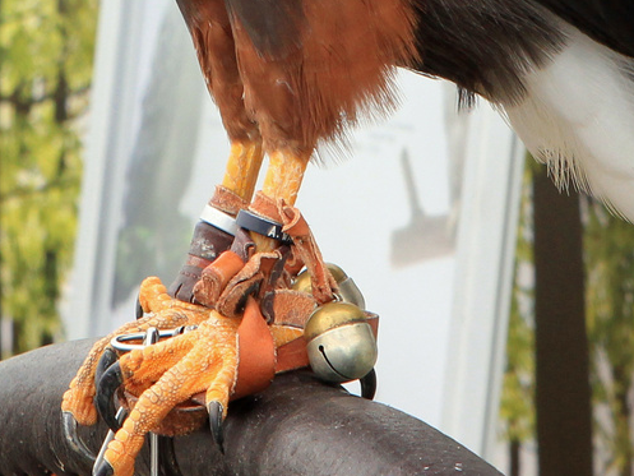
[INFO] the spot at pixel (592, 428) observed depth (inches): 49.5
[INFO] range to the brass bell seen at (339, 343) (inches): 24.0
[INFO] closer: the spot at pixel (626, 320) or the spot at pixel (489, 280): spot at pixel (489, 280)
